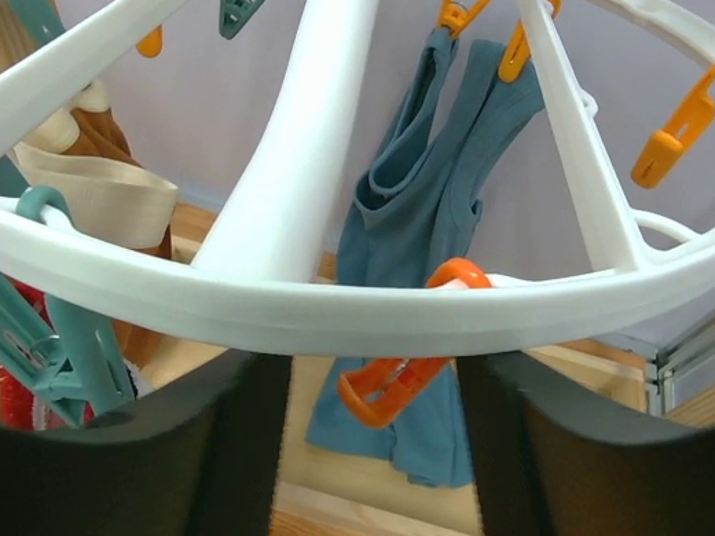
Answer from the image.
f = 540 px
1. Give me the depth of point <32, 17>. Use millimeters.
206 millimeters
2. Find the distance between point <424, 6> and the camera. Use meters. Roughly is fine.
0.43 meters
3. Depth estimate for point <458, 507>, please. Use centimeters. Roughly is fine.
54 centimeters
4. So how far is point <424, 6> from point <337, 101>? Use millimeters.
338 millimeters
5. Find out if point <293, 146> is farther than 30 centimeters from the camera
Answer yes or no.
No
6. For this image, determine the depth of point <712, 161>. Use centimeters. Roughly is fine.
47 centimeters
